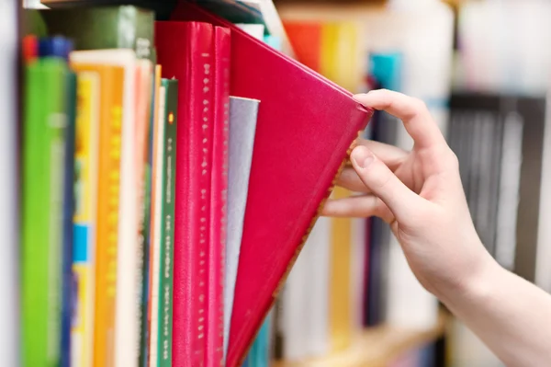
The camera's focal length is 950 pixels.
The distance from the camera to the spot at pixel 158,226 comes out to 0.558 metres.
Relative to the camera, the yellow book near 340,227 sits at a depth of 0.781 metres.
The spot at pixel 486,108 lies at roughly 0.915 metres from the camera.
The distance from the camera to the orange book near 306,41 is 0.726 metres.
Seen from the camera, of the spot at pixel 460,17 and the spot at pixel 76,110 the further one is the spot at pixel 460,17.
